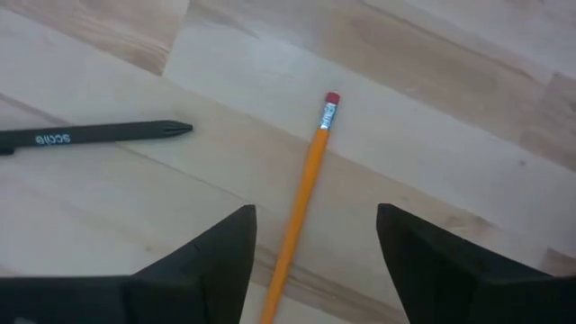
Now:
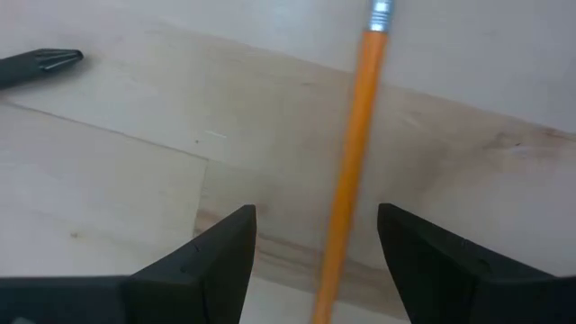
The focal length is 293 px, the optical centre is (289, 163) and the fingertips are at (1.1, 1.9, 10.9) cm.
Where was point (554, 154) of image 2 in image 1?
[483, 234]
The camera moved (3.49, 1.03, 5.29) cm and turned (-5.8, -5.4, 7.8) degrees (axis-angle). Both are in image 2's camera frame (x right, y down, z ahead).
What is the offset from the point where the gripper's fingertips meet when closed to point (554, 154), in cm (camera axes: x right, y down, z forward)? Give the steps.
Same point in image 1: (483, 234)
Lens distortion: small
With the camera's turn undone = (483, 234) rotated by (5.8, 5.4, -7.8) degrees = (528, 177)
Parallax in x = 528 - 554 = -26 px
Pixels from centre = 528 - 289 = 239 px
Depth = (focal length * move right - pixels from centre * move ahead) / parallax = (293 * 3.49 - 239 * 5.29) / (-26) = (1022.57 - 1264.31) / (-26) = -241.74 / (-26) = 9.3 cm
Right of the camera: about 8.6 cm
Down from the camera: about -0.3 cm
Offset = (right, down, depth) - fingertips = (8.6, -0.3, 9.3) - (1.1, 1.9, 10.9) = (7.5, -2.2, -1.6) cm
Is that point where the fingertips would close? no
